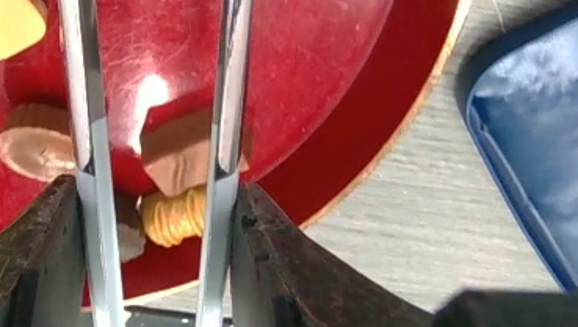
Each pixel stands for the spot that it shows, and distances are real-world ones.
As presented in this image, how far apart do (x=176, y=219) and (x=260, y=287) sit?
0.509 feet

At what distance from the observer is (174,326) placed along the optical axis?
0.328m

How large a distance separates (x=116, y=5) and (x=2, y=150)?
0.061m

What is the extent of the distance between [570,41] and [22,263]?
7.37 inches

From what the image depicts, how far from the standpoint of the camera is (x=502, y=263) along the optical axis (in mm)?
310

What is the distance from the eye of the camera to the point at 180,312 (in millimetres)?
321

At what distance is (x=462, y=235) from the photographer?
294mm

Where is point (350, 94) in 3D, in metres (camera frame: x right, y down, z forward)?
(0.019, -0.023, 0.227)

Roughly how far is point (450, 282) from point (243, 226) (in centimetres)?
21.8

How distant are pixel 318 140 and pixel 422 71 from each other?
0.051 m

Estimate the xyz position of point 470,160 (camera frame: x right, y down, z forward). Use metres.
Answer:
(0.064, -0.002, 0.263)

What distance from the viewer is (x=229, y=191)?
130mm

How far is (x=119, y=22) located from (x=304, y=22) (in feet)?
0.185

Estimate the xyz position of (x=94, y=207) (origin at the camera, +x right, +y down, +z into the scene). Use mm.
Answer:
(-37, 9, 127)

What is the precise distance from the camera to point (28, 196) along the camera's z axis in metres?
0.251

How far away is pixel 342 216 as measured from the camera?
280mm

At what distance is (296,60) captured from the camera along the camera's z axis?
0.218m

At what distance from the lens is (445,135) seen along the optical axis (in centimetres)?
25.2
